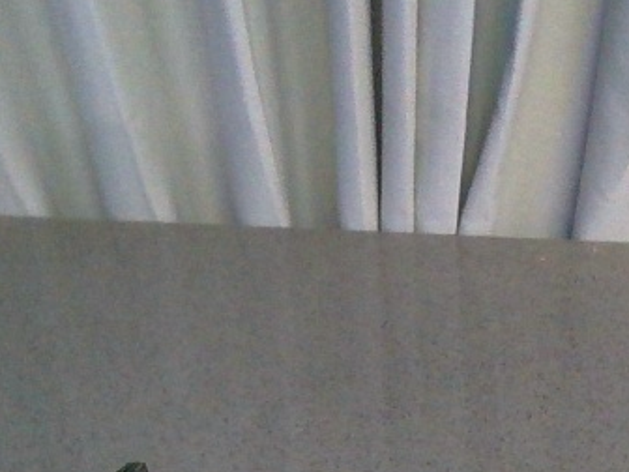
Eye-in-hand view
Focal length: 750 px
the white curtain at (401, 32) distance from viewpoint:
600 millimetres
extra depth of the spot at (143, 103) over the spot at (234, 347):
173 millimetres
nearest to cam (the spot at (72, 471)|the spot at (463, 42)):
the spot at (72, 471)
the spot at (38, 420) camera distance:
499 millimetres
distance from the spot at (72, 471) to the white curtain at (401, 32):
396 millimetres
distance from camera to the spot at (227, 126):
706 millimetres
